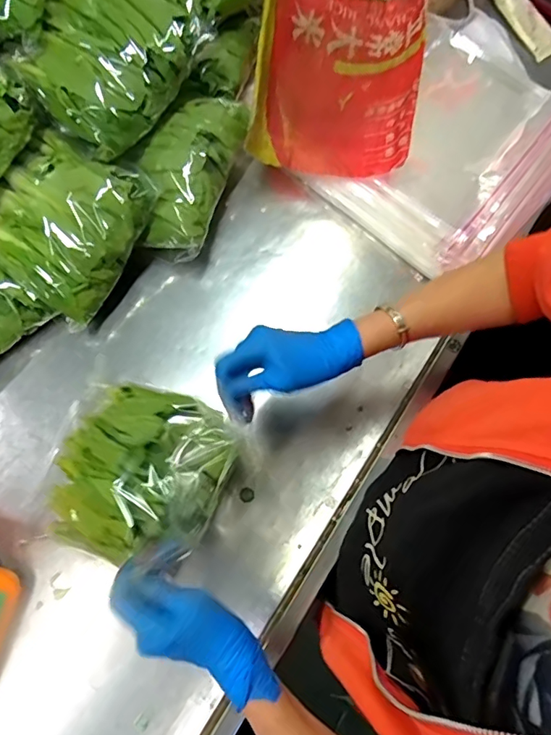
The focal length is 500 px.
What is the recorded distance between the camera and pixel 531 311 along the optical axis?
1.426ft

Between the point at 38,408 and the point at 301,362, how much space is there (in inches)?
14.10

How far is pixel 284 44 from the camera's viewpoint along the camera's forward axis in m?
0.663

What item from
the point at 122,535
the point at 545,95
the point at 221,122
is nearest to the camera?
the point at 122,535

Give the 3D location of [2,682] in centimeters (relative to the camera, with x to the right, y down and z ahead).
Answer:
(-29.0, 33.4, 51.2)

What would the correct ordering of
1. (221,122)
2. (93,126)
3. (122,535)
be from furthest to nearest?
1. (221,122)
2. (93,126)
3. (122,535)

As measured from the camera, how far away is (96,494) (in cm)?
46.5

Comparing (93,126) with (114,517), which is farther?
(93,126)

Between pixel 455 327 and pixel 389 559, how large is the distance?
22.1 centimetres

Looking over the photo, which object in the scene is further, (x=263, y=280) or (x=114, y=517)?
(x=263, y=280)

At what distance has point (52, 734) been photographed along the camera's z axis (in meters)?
0.499

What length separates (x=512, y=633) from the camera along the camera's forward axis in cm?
23.0

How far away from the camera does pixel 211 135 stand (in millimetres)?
608

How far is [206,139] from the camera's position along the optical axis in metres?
0.603

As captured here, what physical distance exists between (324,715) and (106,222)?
0.585 m

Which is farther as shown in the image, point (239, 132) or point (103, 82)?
point (239, 132)

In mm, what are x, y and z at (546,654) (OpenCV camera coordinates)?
(115, 122, 212)

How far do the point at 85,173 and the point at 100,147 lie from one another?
0.119 ft

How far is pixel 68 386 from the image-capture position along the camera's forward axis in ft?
1.997

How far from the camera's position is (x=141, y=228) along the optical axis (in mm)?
578

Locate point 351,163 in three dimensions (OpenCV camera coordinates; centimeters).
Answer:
(9.6, -26.0, 64.7)

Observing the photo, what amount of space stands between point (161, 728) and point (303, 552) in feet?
0.750

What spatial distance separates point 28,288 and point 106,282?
8.8 centimetres
